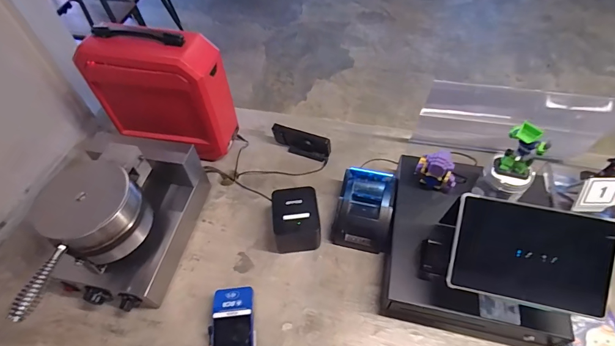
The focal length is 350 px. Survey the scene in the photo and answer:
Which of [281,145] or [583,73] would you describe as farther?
[583,73]

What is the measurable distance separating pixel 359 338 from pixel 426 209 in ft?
1.028

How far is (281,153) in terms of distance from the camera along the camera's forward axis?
1052mm

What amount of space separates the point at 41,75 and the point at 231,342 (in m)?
0.894

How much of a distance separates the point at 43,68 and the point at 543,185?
4.376ft

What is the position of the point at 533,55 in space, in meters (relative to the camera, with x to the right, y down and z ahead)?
(1.489, -0.775, 2.304)

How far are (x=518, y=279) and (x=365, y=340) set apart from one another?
317 mm

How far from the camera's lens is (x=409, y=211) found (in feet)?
2.564

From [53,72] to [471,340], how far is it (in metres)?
1.274

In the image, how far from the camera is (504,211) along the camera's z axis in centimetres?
58.2

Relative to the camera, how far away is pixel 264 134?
3.526 ft

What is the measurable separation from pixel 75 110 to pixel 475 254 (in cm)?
114.1

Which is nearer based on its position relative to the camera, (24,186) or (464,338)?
(464,338)

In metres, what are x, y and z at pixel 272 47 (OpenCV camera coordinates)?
(-0.236, -0.858, 2.389)

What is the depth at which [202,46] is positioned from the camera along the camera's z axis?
2.526ft

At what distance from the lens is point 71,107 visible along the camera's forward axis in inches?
41.14

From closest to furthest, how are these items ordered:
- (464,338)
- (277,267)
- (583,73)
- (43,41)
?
1. (464,338)
2. (277,267)
3. (43,41)
4. (583,73)

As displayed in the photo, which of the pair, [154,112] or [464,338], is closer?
[464,338]

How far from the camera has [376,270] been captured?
0.792 metres

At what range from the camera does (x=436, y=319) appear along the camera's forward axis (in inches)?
27.66

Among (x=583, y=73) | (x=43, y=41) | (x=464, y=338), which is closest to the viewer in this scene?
(x=464, y=338)

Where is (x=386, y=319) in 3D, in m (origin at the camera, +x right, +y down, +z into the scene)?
(0.168, 0.311, 0.743)

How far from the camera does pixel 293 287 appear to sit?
0.794 metres
